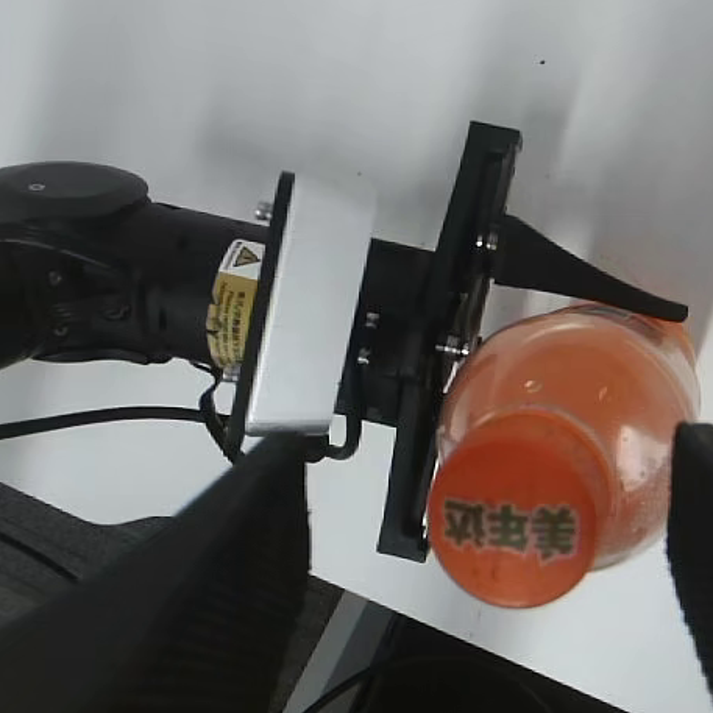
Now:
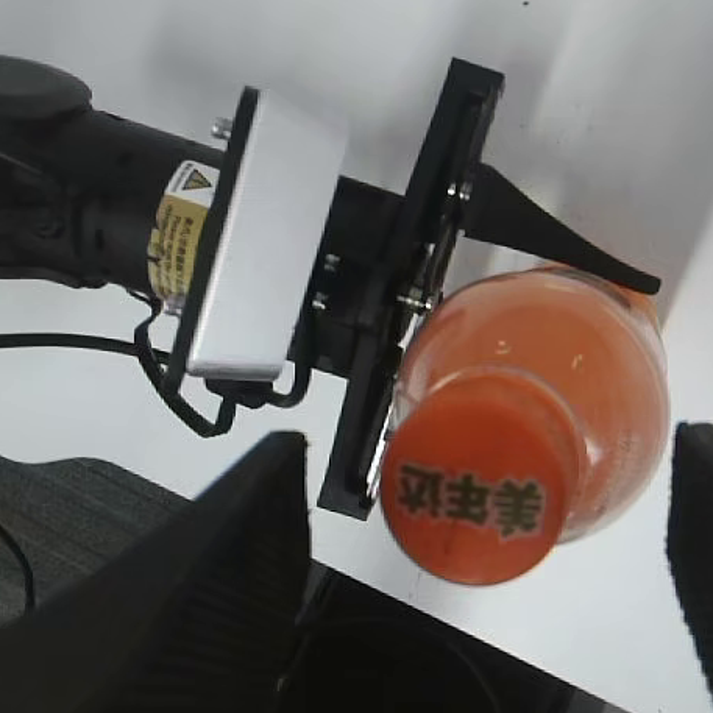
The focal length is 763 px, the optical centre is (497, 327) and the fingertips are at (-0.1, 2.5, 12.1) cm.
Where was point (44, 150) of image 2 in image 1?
[110, 244]
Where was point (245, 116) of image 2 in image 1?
[283, 198]
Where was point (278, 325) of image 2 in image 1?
[325, 383]
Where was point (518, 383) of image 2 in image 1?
[547, 417]
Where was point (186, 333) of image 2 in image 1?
[242, 397]
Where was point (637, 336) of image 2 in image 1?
[660, 364]
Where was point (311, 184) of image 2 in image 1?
[344, 254]
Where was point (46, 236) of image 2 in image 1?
[115, 319]
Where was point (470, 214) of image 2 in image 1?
[498, 263]
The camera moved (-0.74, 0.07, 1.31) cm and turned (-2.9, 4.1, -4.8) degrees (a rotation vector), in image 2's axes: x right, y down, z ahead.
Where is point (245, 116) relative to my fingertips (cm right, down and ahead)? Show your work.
In image 1: (283, 198)
Lens distortion: small, but the shift is too small to rely on once the turn is undone
Depth by eye ≈ 17.5 cm
Right of the camera = (x - centre x) * depth / focal length = (245 - 497) * 17.5 / 763 = -5.8 cm
Down from the camera = (y - centre y) * depth / focal length = (116 - 327) * 17.5 / 763 = -4.8 cm
From the fingertips = (right, down, depth) - fingertips = (-5.8, -4.8, 17.5) - (-0.1, 2.5, 12.1) = (-5.7, -7.3, 5.4) cm
Is that point where the fingertips would close? no
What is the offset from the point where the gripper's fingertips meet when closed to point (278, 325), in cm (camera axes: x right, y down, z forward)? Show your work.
In image 1: (325, 383)
Lens distortion: small
With the camera's turn undone = (325, 383) rotated by (2.9, -4.1, 4.8) degrees = (264, 328)
Disparity in x = 264 - 278 = -14 px
Pixels from centre = 264 - 497 = -233 px
Depth = (focal length * move right - pixels from centre * move ahead) / disparity = (763 * (-0.74) - (-233) * 1.31) / (-14) = (-564.62 - (-305.23)) / (-14) = -259.39 / (-14) = 18.5 cm
Right of the camera = (x - centre x) * depth / focal length = (278 - 497) * 18.5 / 763 = -5.3 cm
Down from the camera = (y - centre y) * depth / focal length = (325 - 327) * 18.5 / 763 = 0.0 cm
From the fingertips = (right, down, depth) - fingertips = (-5.3, 0.0, 18.5) - (-0.1, 2.5, 12.1) = (-5.2, -2.5, 6.4) cm
Is that point where the fingertips would close? no
